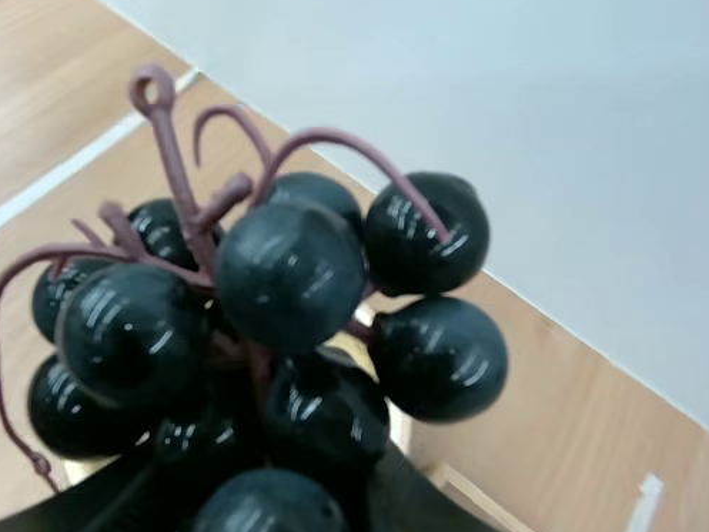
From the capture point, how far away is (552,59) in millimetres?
282

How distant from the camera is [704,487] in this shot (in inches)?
14.40

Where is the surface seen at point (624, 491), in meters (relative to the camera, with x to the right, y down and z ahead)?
(0.175, 0.146, 0.353)

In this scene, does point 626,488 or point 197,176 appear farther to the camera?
point 197,176

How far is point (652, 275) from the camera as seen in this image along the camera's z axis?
1.090ft

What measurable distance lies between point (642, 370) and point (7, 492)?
406mm

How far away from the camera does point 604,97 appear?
0.279 metres

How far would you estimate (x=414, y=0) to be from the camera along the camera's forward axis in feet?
1.002

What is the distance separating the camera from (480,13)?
0.288 meters

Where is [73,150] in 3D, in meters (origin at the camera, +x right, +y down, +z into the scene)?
(-0.204, -0.084, 0.398)

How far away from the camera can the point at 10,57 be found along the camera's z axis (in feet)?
1.404

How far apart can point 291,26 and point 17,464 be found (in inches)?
12.28

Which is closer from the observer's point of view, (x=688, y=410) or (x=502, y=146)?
(x=502, y=146)

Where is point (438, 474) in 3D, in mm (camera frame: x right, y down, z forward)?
(48, 118, 309)

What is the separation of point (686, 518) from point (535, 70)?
29.7 cm

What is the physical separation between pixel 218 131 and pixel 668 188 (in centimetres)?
31.1

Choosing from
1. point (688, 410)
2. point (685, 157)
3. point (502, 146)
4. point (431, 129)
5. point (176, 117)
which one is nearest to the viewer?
point (685, 157)

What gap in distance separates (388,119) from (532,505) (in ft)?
0.867

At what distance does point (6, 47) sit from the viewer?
0.433 metres

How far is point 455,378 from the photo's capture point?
91 mm

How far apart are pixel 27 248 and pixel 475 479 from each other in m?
0.322

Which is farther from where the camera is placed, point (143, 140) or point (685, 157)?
point (143, 140)

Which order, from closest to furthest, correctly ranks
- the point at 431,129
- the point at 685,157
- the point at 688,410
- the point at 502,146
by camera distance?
the point at 685,157, the point at 502,146, the point at 431,129, the point at 688,410
